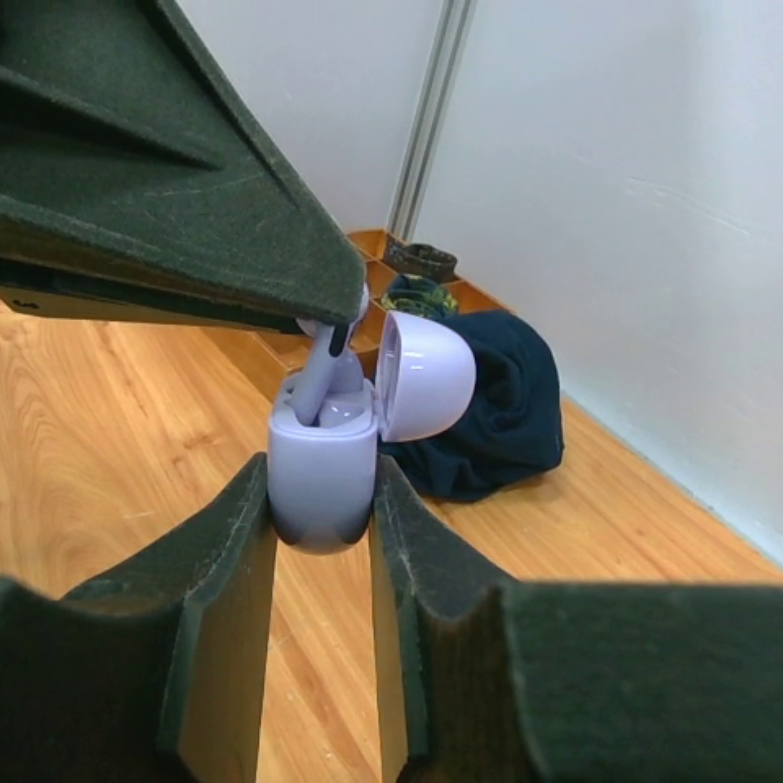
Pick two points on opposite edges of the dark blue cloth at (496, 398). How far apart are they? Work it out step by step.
Actual size ≈ 17.1 cm
Edge pixels: (448, 498), (531, 326)
Size in pixels = √((531 - 448)² + (498 - 326)²) = 191 px
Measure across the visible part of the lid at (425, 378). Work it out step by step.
Actual size ≈ 2.2 cm
Edge pixels: (425, 320), (425, 436)
Size in pixels = 436 - 320 = 116 px
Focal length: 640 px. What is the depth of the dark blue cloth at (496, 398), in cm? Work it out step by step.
Depth = focal length × actual size / size in pixels = 640 × 17.1 / 191 = 57.3 cm
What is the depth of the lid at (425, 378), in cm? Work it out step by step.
Depth = focal length × actual size / size in pixels = 640 × 2.2 / 116 = 12.1 cm
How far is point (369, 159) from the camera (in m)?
0.89
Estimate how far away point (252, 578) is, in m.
0.10
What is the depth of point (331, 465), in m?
0.11
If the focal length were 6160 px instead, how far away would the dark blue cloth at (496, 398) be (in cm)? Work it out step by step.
Depth = focal length × actual size / size in pixels = 6160 × 17.1 / 191 = 551.5 cm
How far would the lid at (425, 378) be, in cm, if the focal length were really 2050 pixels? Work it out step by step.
Depth = focal length × actual size / size in pixels = 2050 × 2.2 / 116 = 38.9 cm
